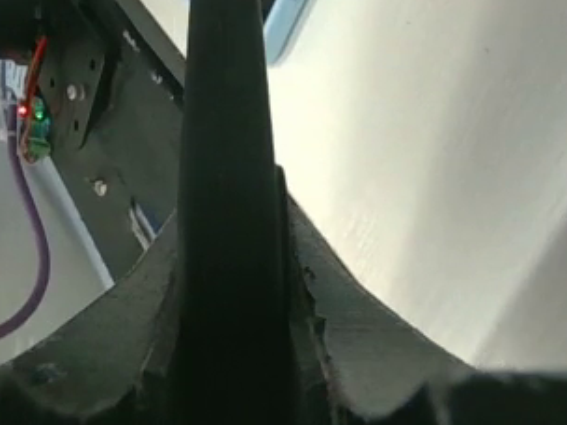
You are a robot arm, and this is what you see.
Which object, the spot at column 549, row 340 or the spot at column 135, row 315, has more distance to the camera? the spot at column 549, row 340
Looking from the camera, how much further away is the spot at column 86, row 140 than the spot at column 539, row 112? roughly 22.0 cm
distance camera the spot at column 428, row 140 roughly 24.6 cm
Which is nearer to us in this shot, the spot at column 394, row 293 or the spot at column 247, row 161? the spot at column 247, row 161
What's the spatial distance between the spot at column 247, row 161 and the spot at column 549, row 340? roughly 13.9 cm
